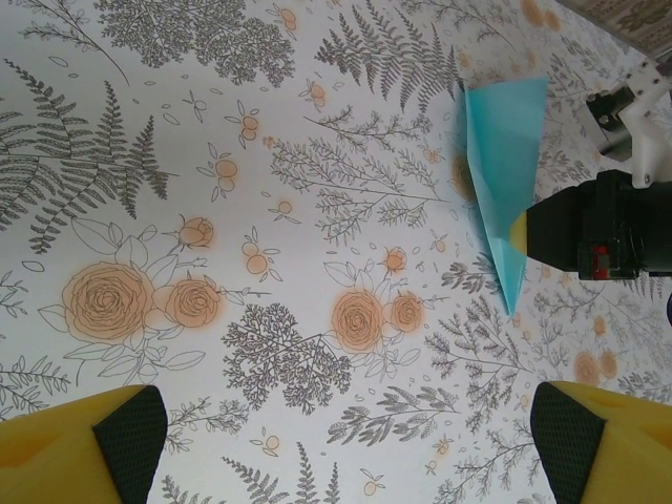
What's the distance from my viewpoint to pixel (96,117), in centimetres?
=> I'd say 21.8cm.
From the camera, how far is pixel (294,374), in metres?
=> Looks like 0.245m.
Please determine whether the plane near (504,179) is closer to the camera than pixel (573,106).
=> Yep.
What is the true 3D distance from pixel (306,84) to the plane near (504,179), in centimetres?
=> About 18.3cm apart.
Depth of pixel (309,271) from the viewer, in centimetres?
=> It's 26.4cm away.
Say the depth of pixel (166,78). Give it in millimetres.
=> 242mm from the camera.
